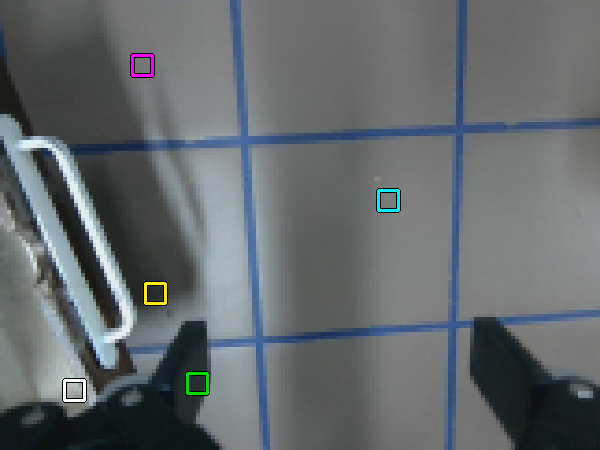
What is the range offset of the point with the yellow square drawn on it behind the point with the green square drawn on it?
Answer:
Approximately 14.5 inches.
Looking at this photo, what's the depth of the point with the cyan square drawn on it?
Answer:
Its depth is about 19.6 inches.
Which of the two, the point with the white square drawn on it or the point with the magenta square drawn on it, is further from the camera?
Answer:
The point with the magenta square drawn on it is further away.
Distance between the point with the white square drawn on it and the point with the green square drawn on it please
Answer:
11.9 inches or so.
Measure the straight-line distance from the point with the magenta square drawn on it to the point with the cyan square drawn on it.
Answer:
~11.7 inches
